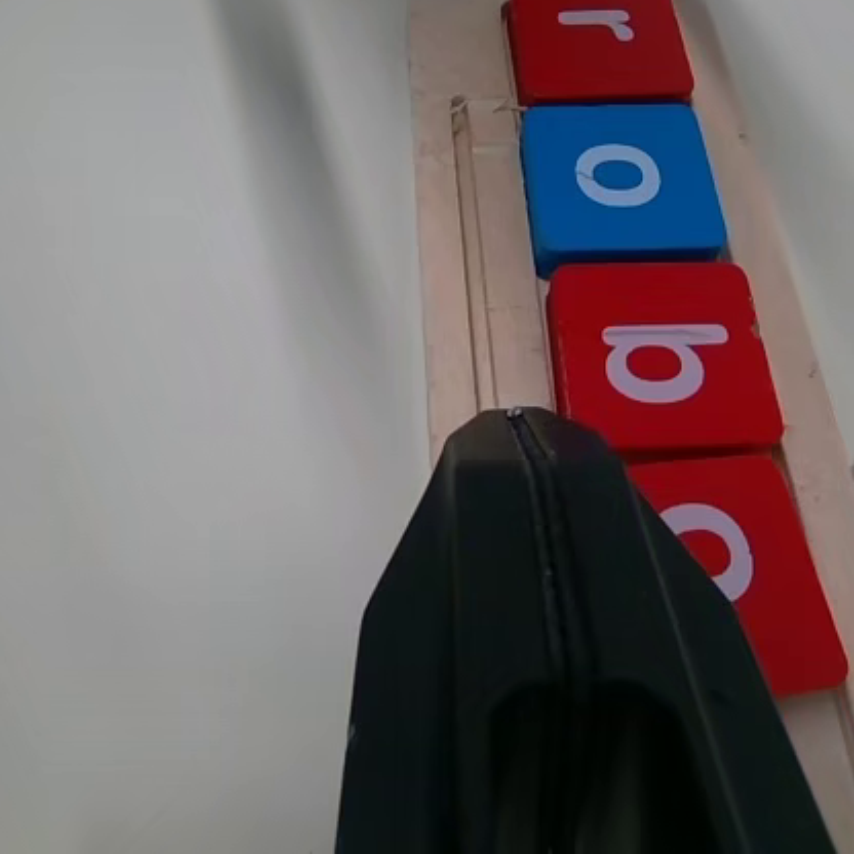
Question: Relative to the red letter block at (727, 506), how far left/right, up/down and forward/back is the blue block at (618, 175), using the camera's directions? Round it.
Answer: Left 1 centimetre / up 5 centimetres / forward 2 centimetres

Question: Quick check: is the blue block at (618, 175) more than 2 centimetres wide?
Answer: Yes

